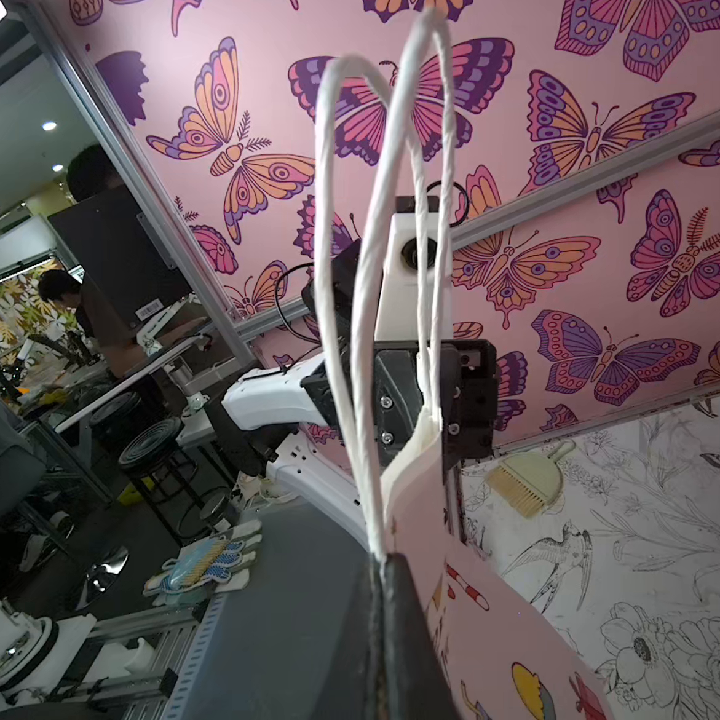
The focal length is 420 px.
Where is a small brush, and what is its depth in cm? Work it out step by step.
Position in the image: (525, 479)
Edge pixels: (506, 500), (569, 440)
Size in pixels = √((569 − 506)² + (500 − 440)²) = 87 px
Real size ≈ 15.4 cm
Distance from the camera = focal length × real size / size in pixels = 420 × 15.4 / 87 = 74.3 cm
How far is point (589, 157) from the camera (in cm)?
61.6
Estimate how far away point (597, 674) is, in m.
0.47
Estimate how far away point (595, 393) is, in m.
0.79
